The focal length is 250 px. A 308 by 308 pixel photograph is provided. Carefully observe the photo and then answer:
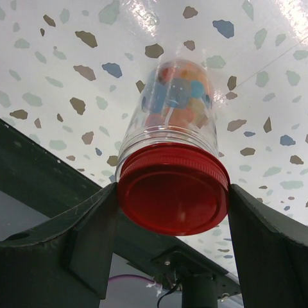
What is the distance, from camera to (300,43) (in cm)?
19.5

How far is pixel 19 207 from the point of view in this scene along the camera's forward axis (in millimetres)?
382

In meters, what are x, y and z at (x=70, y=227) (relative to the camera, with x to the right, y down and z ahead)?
(-0.027, 0.024, 0.085)

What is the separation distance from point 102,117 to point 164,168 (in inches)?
6.36

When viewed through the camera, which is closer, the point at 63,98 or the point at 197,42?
the point at 197,42

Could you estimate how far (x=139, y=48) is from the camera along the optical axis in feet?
0.714

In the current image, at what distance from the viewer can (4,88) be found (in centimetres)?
26.3

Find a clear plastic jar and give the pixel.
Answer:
(172, 105)

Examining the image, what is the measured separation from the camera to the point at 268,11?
185 millimetres

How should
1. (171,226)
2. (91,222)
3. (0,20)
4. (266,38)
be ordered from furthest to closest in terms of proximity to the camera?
(0,20)
(266,38)
(171,226)
(91,222)

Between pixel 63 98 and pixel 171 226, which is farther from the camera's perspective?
pixel 63 98

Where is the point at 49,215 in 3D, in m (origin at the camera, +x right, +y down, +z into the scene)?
(-0.155, 0.092, 0.385)

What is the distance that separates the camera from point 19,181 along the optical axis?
0.343 m

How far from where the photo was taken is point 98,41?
21.9 centimetres

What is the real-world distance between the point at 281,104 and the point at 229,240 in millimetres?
241

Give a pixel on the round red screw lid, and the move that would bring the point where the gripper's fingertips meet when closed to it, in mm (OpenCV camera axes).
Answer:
(172, 208), offset (-1, 12, -2)

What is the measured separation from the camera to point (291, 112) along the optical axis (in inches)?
9.26

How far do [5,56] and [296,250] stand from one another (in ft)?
0.892

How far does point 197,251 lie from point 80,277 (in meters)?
0.370
